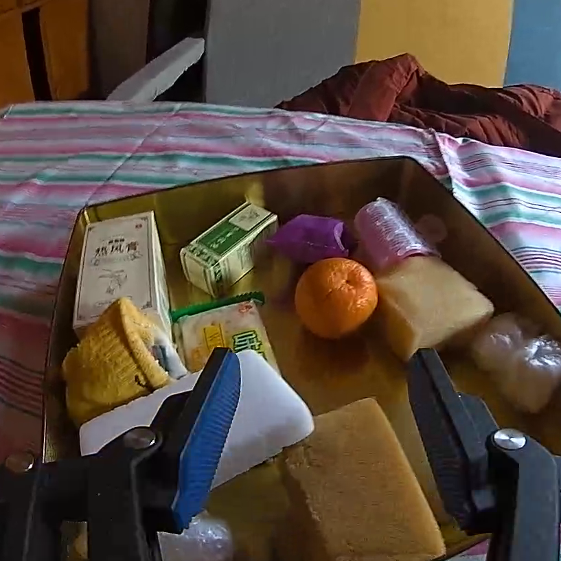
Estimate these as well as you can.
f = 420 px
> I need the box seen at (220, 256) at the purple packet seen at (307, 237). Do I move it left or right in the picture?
right
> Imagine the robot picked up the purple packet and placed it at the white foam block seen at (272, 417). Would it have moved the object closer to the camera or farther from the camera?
closer
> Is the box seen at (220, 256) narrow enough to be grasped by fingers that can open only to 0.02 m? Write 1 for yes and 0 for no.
0
